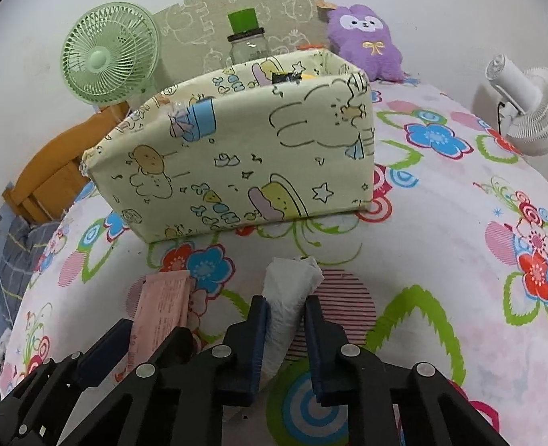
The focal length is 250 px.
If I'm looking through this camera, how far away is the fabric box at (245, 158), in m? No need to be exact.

0.14 m.

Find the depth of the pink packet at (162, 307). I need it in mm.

138 mm.

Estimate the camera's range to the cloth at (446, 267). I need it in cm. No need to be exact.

12 cm.

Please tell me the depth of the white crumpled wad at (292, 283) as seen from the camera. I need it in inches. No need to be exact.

5 in.

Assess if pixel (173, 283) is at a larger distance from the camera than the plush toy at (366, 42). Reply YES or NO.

NO.

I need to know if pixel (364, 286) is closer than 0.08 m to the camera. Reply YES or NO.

NO.

